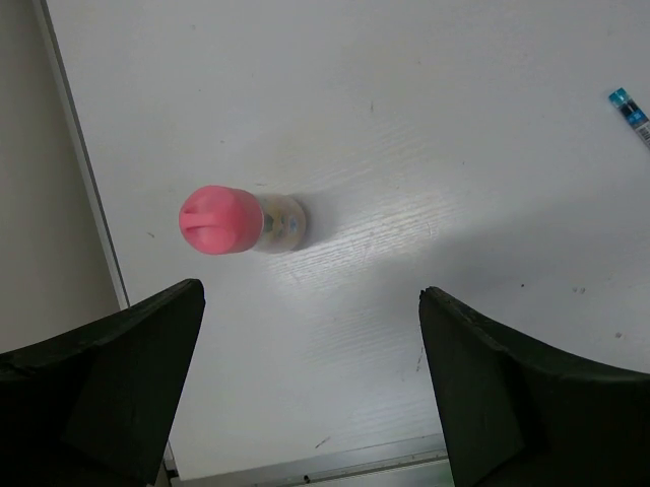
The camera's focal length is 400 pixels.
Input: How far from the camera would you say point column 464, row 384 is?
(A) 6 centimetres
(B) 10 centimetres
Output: B
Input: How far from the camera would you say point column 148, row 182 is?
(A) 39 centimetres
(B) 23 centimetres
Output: A
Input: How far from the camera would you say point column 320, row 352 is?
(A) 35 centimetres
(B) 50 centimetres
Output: A
